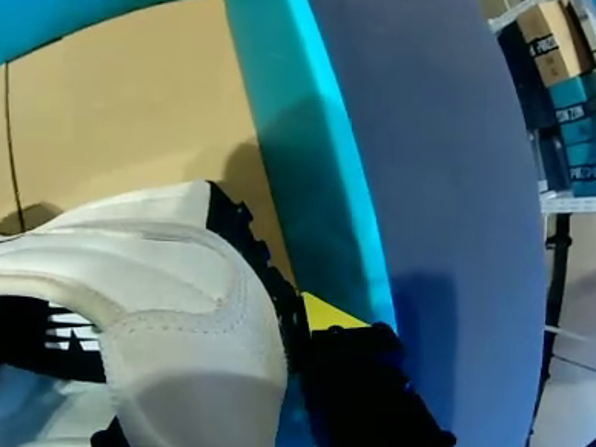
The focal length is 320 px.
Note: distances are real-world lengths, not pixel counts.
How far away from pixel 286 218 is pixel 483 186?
0.707 feet

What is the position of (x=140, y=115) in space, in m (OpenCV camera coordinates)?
(-0.119, -0.079, 0.213)

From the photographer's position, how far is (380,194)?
26.6cm

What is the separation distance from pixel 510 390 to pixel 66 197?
55.8 centimetres

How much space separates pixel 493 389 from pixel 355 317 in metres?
0.348

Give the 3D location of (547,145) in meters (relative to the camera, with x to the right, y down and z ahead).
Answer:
(0.989, -0.258, 0.966)

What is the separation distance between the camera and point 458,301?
295 mm

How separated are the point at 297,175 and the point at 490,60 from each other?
307 millimetres

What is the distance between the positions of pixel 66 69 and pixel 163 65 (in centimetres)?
8.7

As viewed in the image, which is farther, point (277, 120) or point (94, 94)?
point (94, 94)

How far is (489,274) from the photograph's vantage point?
303mm

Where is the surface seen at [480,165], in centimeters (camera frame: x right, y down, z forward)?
(18.9, -5.3, 29.2)

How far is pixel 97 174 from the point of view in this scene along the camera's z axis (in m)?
0.208

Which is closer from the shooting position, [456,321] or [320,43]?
[320,43]

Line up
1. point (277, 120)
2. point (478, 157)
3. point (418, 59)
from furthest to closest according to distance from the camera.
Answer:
point (478, 157)
point (418, 59)
point (277, 120)

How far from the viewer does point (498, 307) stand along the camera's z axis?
31.1 centimetres

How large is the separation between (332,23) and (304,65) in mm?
182

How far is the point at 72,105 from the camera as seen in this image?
0.198m

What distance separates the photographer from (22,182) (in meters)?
0.191

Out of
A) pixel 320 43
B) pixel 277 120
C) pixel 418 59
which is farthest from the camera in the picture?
pixel 418 59

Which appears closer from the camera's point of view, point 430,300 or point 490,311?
point 430,300

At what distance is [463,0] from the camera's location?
11.18 inches

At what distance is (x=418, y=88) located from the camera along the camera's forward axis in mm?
271
